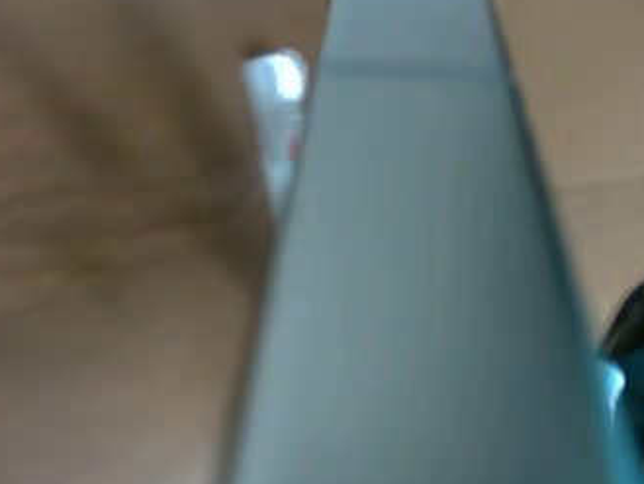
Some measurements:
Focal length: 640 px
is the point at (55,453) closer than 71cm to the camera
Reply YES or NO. YES
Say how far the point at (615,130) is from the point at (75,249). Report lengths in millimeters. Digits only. 751
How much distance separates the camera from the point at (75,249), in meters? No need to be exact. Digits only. 0.37
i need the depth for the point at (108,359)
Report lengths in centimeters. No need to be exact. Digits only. 38
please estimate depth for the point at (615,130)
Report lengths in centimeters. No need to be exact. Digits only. 85
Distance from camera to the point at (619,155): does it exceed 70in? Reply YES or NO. NO
